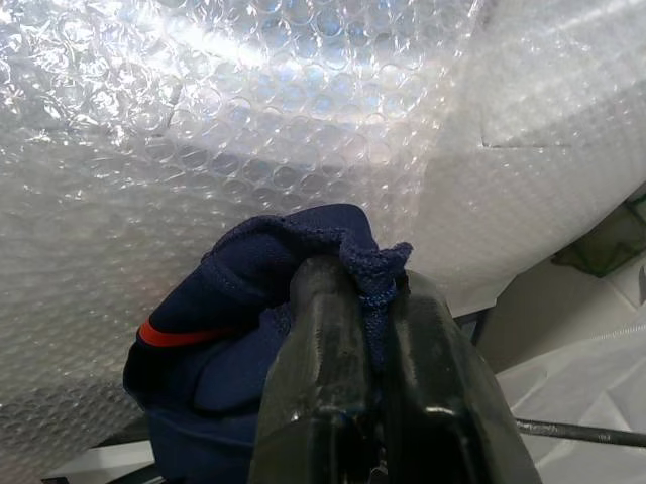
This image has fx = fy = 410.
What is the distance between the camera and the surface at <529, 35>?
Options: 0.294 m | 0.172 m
0.172 m
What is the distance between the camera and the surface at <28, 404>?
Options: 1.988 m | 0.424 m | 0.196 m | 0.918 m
0.196 m
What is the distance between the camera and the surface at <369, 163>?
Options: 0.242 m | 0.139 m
0.139 m
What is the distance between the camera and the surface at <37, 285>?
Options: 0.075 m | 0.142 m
0.142 m
